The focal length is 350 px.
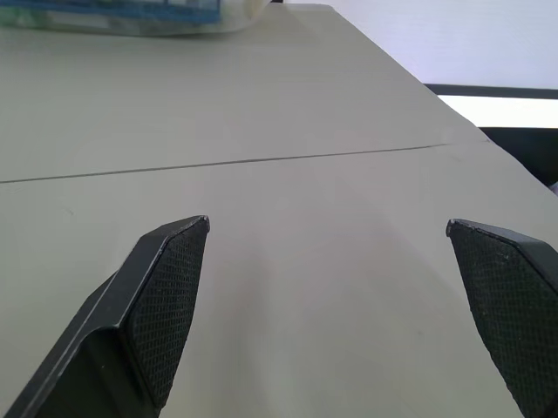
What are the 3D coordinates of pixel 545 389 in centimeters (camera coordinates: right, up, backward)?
(5.2, -3.5, -6.5)

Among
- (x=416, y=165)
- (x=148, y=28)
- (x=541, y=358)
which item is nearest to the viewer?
(x=541, y=358)

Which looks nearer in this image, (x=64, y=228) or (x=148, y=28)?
(x=64, y=228)

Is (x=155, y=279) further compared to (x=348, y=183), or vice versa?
(x=348, y=183)

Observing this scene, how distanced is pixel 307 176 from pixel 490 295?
0.523 feet

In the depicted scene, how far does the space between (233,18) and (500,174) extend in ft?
1.003

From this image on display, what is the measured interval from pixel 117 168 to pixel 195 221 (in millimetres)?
149

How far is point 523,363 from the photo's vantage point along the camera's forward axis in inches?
2.72

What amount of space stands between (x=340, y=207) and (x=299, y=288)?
7.1 centimetres

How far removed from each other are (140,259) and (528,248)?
80 mm

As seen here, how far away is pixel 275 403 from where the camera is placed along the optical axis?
112 millimetres

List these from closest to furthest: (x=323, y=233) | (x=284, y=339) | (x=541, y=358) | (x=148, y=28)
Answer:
(x=541, y=358)
(x=284, y=339)
(x=323, y=233)
(x=148, y=28)

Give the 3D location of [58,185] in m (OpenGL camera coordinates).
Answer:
(-0.126, 0.013, -0.199)

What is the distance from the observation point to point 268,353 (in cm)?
12.9

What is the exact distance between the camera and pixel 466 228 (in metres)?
0.092

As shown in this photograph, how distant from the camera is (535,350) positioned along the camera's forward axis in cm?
6.6

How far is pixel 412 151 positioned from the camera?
10.94 inches

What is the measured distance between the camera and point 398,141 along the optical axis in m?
0.286

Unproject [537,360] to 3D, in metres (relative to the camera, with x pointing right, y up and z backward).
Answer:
(0.051, -0.029, -0.066)

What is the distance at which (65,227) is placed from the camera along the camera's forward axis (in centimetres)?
17.5

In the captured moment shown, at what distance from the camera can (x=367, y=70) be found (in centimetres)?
40.8

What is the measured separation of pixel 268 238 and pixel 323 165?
0.286 ft

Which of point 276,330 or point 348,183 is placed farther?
point 348,183
